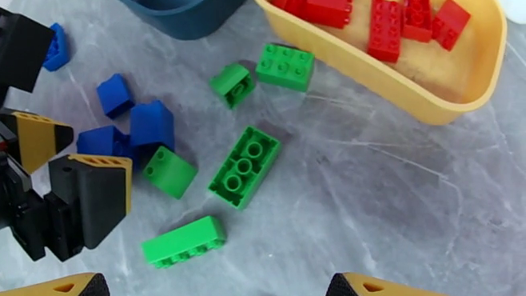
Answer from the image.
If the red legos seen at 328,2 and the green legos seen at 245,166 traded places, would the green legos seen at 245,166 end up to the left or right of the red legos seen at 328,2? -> right
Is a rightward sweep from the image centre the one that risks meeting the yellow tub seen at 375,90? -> yes
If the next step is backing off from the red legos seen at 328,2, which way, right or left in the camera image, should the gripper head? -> left
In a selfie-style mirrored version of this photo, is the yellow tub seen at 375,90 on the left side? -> yes
